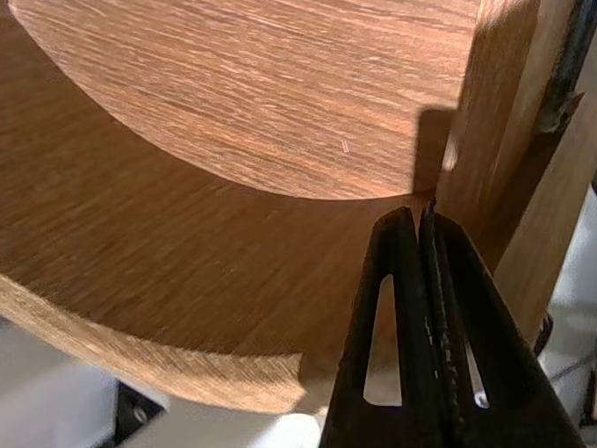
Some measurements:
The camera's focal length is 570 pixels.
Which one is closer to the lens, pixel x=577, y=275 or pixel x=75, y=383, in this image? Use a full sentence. Of pixel x=577, y=275 and pixel x=75, y=383, the shallower in depth is pixel x=75, y=383.
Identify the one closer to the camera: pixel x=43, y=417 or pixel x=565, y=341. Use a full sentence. In the depth comparison of pixel x=43, y=417 and pixel x=565, y=341, the closer one is pixel x=43, y=417.
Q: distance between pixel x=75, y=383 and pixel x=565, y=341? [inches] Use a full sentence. Measured point to point, pixel x=75, y=383 and pixel x=565, y=341 are 15.2 inches apart.
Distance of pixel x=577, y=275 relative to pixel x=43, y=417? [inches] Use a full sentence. The actual distance between pixel x=43, y=417 and pixel x=577, y=275 is close to 15.6 inches.
